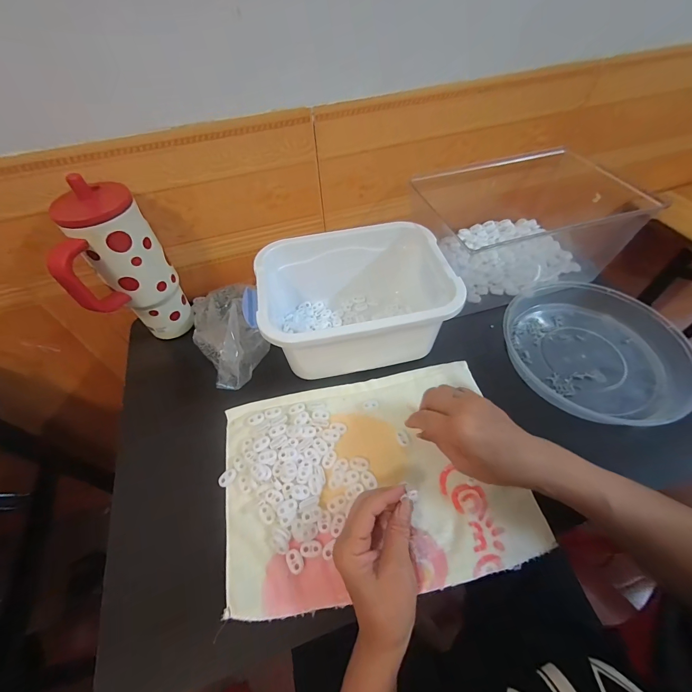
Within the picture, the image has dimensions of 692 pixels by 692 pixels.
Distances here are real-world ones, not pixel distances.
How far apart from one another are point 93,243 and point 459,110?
497mm

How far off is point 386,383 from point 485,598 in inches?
16.89

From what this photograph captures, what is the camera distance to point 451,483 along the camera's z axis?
0.373 metres

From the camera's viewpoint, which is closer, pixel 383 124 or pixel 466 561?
pixel 466 561

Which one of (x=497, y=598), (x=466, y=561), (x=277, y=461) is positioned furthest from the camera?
(x=497, y=598)

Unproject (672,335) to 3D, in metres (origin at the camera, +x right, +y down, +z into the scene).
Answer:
(0.453, -0.014, 0.452)

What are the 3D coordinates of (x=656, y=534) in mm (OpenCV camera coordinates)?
(276, 168, 291)

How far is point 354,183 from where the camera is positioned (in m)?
0.521

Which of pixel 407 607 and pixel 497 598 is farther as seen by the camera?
pixel 497 598

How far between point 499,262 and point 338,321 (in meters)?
0.306

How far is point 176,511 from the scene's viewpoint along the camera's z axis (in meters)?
0.469

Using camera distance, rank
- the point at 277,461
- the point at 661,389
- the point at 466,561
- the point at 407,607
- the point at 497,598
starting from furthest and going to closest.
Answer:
the point at 497,598 > the point at 661,389 > the point at 277,461 > the point at 466,561 > the point at 407,607

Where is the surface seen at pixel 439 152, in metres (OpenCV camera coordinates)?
(0.147, -0.304, 0.513)

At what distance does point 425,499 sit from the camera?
0.364m

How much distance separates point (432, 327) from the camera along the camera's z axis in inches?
17.60

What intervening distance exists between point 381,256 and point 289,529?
392 millimetres

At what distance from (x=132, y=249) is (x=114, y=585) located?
0.378 metres

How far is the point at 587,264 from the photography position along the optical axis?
58.3cm

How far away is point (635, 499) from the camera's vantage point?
29.6cm

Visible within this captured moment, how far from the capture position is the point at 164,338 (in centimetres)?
52.9

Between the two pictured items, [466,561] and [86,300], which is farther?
[86,300]

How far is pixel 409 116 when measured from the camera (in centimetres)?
45.1

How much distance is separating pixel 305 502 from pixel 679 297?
1.630 meters
